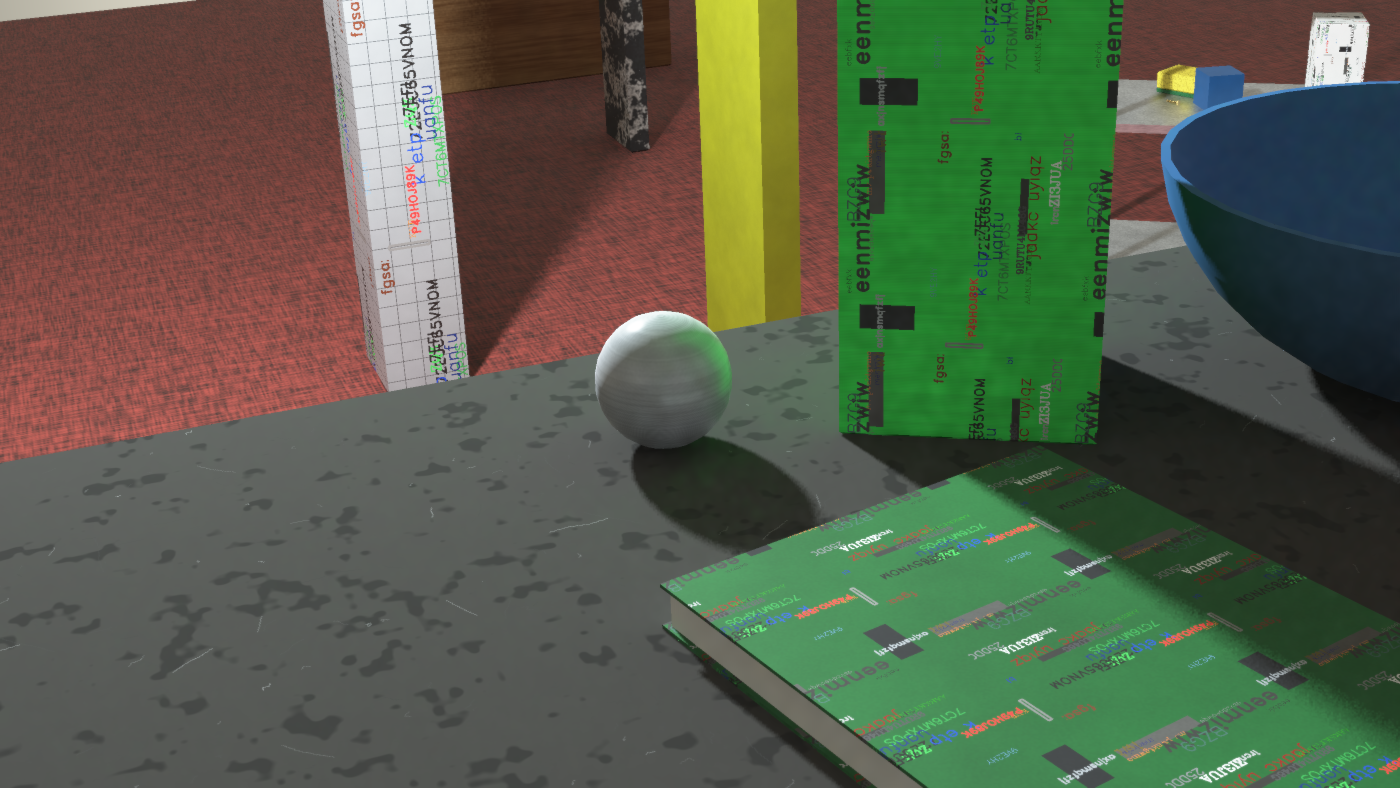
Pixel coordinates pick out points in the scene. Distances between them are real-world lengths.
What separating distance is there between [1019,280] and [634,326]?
10.9 centimetres

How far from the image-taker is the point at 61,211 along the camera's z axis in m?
3.053

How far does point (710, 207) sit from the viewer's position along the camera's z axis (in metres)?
2.088

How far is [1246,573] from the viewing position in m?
0.418

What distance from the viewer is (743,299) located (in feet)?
6.697

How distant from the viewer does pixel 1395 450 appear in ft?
1.643

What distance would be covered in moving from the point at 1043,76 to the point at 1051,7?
0.018 metres

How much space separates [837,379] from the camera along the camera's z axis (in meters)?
0.560

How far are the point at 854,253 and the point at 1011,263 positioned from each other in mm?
44

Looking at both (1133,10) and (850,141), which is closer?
(850,141)

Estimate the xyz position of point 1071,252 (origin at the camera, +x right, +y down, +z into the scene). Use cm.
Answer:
(10.2, -3.9, 48.8)

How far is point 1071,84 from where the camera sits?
0.469m

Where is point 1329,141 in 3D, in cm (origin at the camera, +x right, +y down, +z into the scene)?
(21.8, -8.7, 61.5)

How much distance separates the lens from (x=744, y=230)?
6.556ft

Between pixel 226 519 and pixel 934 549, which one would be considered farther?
pixel 226 519

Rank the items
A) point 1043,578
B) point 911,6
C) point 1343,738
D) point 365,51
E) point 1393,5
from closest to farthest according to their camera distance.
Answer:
1. point 1343,738
2. point 1043,578
3. point 911,6
4. point 365,51
5. point 1393,5

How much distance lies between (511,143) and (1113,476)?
2.921m
